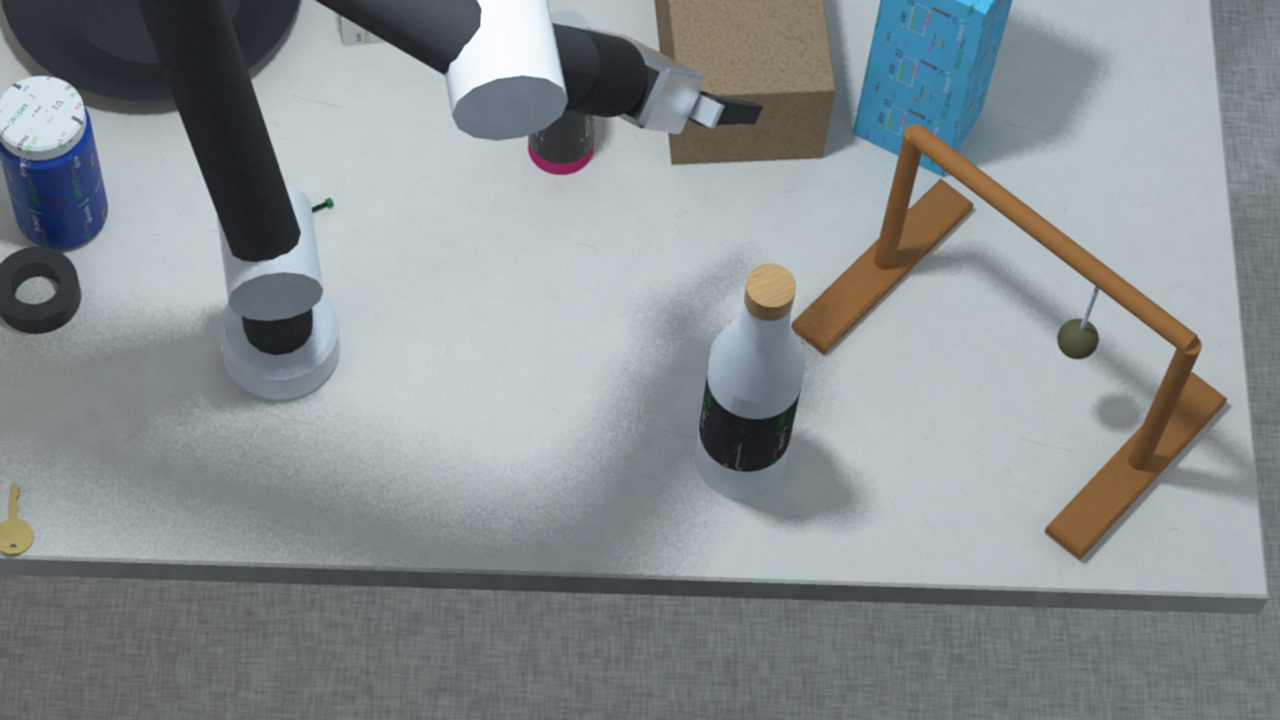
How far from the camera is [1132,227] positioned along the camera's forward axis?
2.06 m

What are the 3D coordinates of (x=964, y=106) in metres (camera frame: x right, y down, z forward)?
(0.221, -0.172, 2.001)

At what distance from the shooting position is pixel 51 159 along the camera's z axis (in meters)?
1.91

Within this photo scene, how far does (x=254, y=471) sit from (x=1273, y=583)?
4.023ft

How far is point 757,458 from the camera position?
1.89m

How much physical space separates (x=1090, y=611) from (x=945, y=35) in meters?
0.98

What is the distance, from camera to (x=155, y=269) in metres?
2.00

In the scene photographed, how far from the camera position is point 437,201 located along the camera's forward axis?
2.04 meters

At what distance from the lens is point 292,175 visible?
80.39 inches

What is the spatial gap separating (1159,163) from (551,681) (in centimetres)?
89.0

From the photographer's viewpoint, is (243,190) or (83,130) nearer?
(243,190)

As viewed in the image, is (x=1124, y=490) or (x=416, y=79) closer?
(x=1124, y=490)

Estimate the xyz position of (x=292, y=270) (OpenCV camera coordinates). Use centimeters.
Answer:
(-21.6, -5.6, 182.7)

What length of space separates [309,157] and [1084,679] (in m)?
1.04

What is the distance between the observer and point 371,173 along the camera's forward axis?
2046 millimetres

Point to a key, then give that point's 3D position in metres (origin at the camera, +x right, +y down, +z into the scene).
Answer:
(15, 529), at (-0.404, 0.110, 1.900)

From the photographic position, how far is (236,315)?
1.95 m
